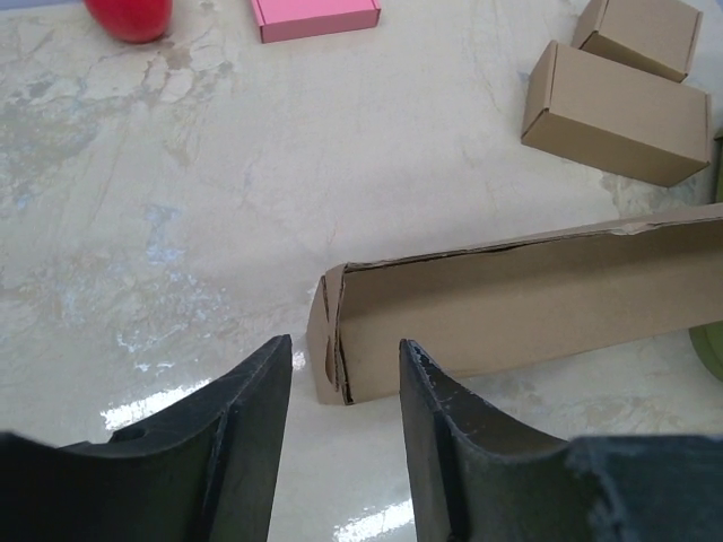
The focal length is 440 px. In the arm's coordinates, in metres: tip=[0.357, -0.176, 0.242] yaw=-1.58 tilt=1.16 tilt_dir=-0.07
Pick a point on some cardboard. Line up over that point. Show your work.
Cardboard: pixel (591, 113)
Where the gripper would land: (333, 366)
Offset right in the image ≈ 0.259 m
Offset up in the image ≈ 0.262 m
Image right, in the arm's axes = (cos(yaw), sin(yaw)) = (cos(-1.58), sin(-1.58)) = (-0.009, -1.000)
Image up, in the arm's axes = (-sin(yaw), cos(yaw)) = (1.000, -0.009)
Move = offset right × image right + offset up × image up = 0.259 × (-0.009, -1.000) + 0.262 × (1.000, -0.009) = (0.260, -0.261) m
New position = tip + move = (0.357, -0.176) + (0.260, -0.261) = (0.617, -0.437) m
Length of the move = √(0.260² + (-0.261)²) = 0.368 m
Already lined up (within 0.02 m)? 0.368 ≥ 0.02, so no
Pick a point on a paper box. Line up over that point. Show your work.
Paper box: pixel (285, 19)
Where the gripper would land: (333, 366)
Offset right in the image ≈ -0.046 m
Offset up in the image ≈ 0.358 m
Image right, in the arm's axes = (cos(yaw), sin(yaw)) = (cos(-1.58), sin(-1.58)) = (-0.009, -1.000)
Image up, in the arm's axes = (-sin(yaw), cos(yaw)) = (1.000, -0.009)
Move = offset right × image right + offset up × image up = -0.046 × (-0.009, -1.000) + 0.358 × (1.000, -0.009) = (0.358, 0.043) m
New position = tip + move = (0.357, -0.176) + (0.358, 0.043) = (0.715, -0.133) m
Length of the move = √(0.358² + 0.043²) = 0.361 m
Already lined up (within 0.02 m)? 0.361 ≥ 0.02, so no
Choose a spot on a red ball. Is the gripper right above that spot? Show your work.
Red ball: pixel (133, 22)
Where the gripper would land: (333, 366)
Offset right in the image ≈ -0.180 m
Offset up in the image ≈ 0.320 m
Image right, in the arm's axes = (cos(yaw), sin(yaw)) = (cos(-1.58), sin(-1.58)) = (-0.009, -1.000)
Image up, in the arm's axes = (-sin(yaw), cos(yaw)) = (1.000, -0.009)
Move = offset right × image right + offset up × image up = -0.180 × (-0.009, -1.000) + 0.320 × (1.000, -0.009) = (0.322, 0.177) m
New position = tip + move = (0.357, -0.176) + (0.322, 0.177) = (0.679, 0.001) m
Length of the move = √(0.322² + 0.177²) = 0.367 m
Lined up (within 0.02 m)? 0.367 ≥ 0.02, so no
